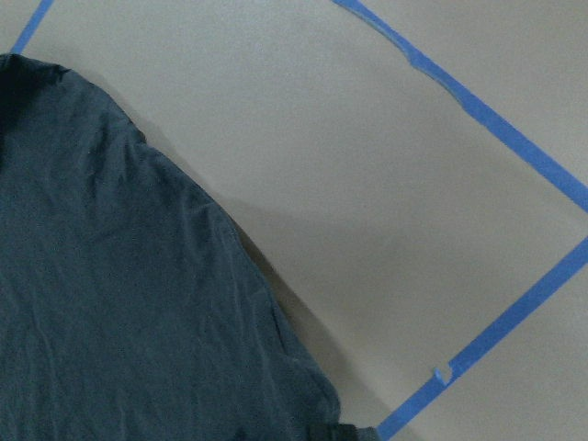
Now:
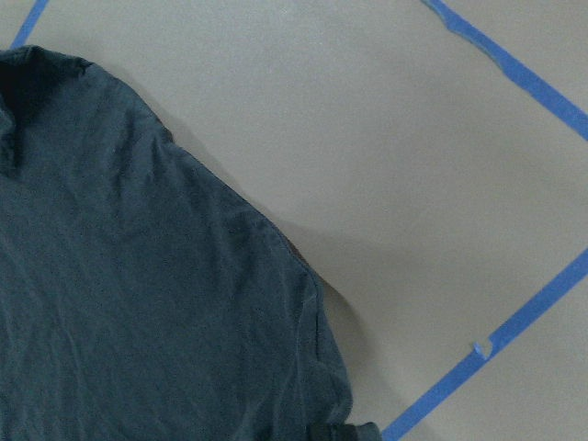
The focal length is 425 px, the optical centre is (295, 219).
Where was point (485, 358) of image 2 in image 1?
[445, 383]
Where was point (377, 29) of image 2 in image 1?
[345, 64]
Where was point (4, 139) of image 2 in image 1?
out of view
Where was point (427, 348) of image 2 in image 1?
[390, 372]
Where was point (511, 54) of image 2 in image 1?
[470, 91]
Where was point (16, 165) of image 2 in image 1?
out of view
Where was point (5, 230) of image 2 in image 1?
out of view
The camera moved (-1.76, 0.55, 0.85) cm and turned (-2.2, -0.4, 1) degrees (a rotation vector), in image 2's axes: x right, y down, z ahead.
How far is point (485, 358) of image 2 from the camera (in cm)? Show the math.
Match in image 1: (445, 383)
Lens distortion: small
With the camera's turn undone = (445, 383) rotated by (2.2, 0.4, -1) degrees = (449, 362)
Disparity in x = 449 − 485 = -36 px
Pixels from centre = 449 − 295 = 154 px
Depth = (focal length × move right − pixels from centre × move ahead) / disparity = (425 × (-1.76) − 154 × 0.85) / (-36) = (-748 − 130.9) / (-36) = -878.9 / (-36) = 24.4 cm
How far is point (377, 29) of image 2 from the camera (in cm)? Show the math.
Match in image 1: (345, 64)
Lens distortion: small
With the camera's turn undone = (345, 64) rotated by (2.2, 0.4, -1) degrees = (346, 44)
Disparity in x = 346 − 377 = -31 px
Pixels from centre = 346 − 295 = 51 px
Depth = (focal length × move right − pixels from centre × move ahead) / disparity = (425 × (-1.76) − 51 × 0.85) / (-31) = (-748 − 43.35) / (-31) = -791.35 / (-31) = 25.5 cm
